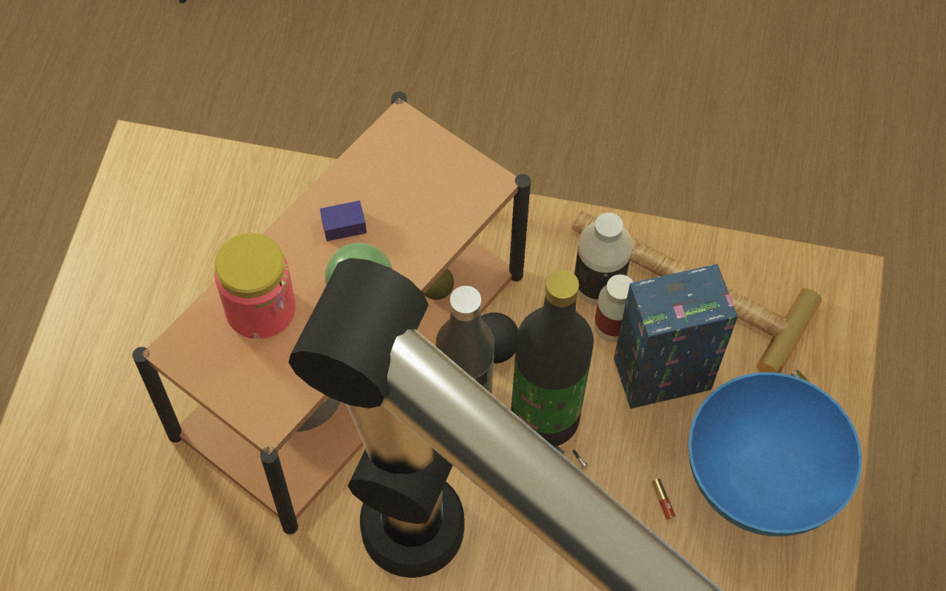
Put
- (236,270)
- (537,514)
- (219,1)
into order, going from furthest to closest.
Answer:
1. (219,1)
2. (236,270)
3. (537,514)

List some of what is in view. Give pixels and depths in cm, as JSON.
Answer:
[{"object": "box", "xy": [673, 335], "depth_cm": 148.8}, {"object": "hammer", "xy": [744, 306], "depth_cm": 166.6}]

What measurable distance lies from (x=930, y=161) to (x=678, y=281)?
4.709ft

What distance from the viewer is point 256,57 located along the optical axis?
2.87 meters

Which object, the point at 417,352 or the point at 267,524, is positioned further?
the point at 267,524

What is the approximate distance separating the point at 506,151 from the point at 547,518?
166.7 centimetres

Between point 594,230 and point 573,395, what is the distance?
197mm

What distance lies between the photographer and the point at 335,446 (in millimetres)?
1594

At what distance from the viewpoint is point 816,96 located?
9.299ft

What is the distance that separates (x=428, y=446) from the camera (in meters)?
1.34

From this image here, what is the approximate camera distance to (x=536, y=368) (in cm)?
144.6

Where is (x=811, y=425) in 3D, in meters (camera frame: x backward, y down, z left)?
(-1.592, 0.140, -0.363)

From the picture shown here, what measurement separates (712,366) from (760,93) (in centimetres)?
136.6

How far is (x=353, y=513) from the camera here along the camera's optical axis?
1572mm

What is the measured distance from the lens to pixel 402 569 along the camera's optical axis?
59.58 inches

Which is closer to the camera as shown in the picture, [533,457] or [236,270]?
[533,457]

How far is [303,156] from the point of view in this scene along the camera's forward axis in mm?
1784

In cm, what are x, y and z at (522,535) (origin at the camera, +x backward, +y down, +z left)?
(-156.2, 25.3, -5.2)
